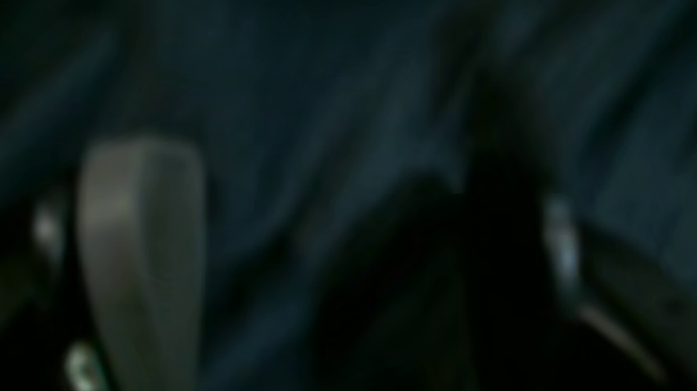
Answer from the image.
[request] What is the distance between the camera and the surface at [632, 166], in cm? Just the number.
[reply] 11.3
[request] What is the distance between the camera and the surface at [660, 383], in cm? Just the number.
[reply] 6.6
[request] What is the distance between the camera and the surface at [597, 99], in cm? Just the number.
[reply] 11.3
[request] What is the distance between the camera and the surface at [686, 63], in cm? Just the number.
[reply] 11.5
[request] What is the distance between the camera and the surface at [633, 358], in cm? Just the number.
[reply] 7.0
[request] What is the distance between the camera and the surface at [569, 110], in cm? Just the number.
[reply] 11.3
